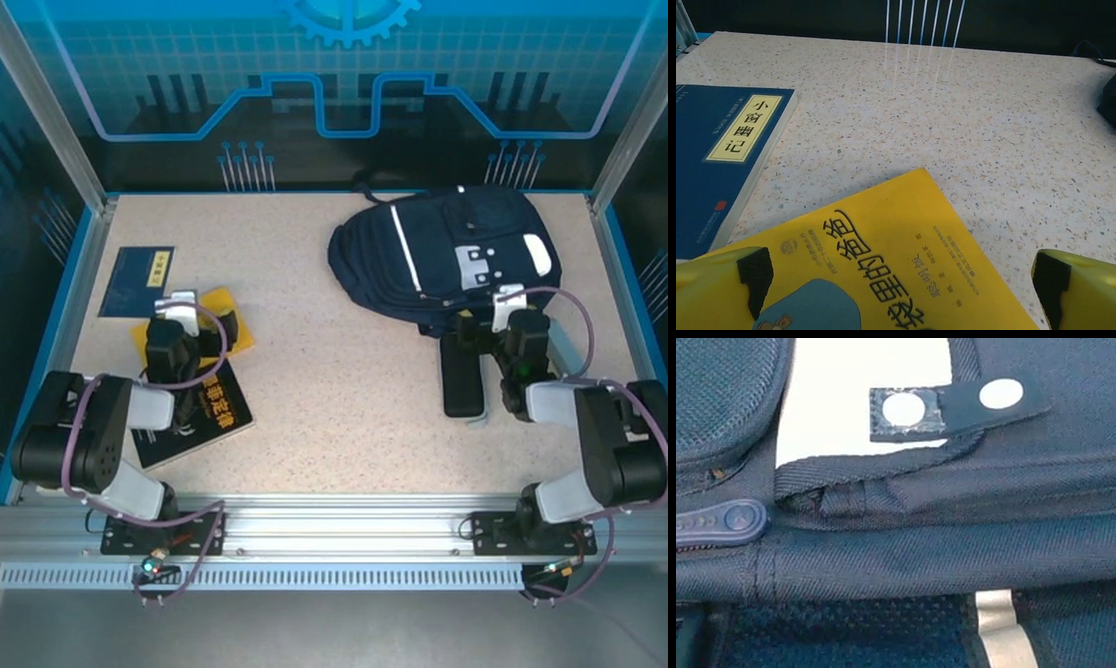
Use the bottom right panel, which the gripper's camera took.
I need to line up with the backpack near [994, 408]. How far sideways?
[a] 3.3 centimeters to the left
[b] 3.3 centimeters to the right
b

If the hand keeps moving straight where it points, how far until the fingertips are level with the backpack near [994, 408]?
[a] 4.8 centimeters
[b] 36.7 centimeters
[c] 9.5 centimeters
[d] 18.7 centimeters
c

